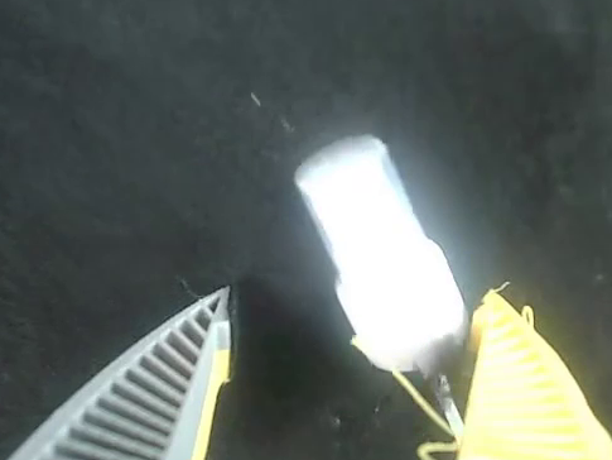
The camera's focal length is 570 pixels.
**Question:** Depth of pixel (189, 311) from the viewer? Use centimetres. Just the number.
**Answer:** 12.0

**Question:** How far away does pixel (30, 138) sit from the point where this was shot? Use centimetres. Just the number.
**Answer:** 11.0

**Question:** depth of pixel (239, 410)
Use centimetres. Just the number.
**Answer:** 14.4

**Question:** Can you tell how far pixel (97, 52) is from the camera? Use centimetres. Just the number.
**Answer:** 10.2

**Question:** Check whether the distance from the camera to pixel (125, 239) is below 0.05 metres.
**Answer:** No.

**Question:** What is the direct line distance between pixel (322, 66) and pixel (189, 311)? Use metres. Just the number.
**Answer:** 0.056

